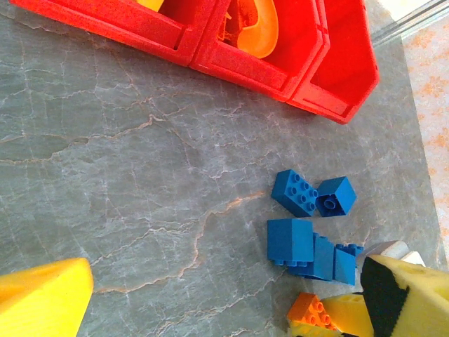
Measured from the fingertips, the small blue plastic blocks at (289, 241) is 17.5 cm away.
